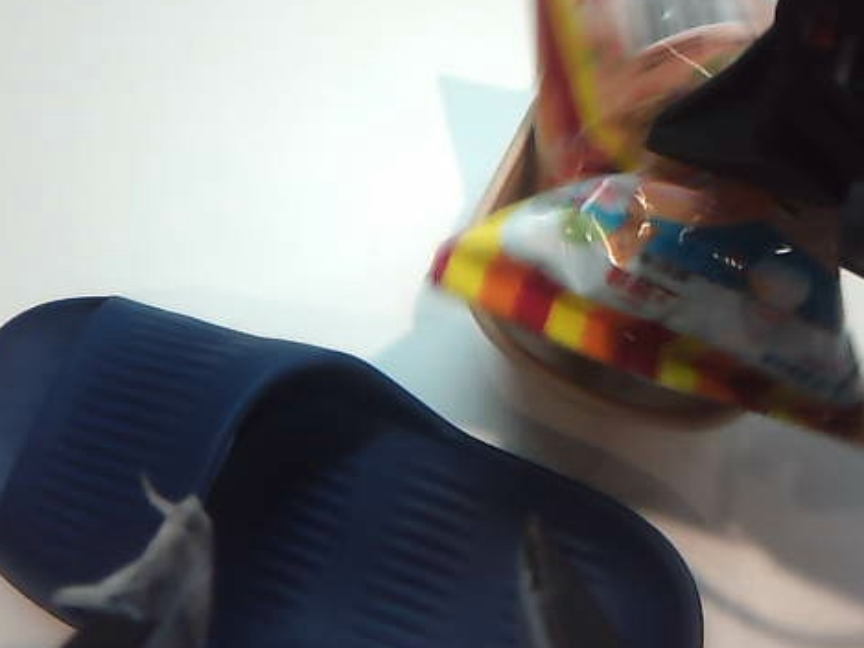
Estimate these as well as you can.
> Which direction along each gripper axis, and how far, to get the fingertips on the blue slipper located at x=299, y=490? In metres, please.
It's 0.04 m left, 0.15 m down and 0.15 m forward.
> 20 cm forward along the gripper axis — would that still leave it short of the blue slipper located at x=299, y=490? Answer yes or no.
No.
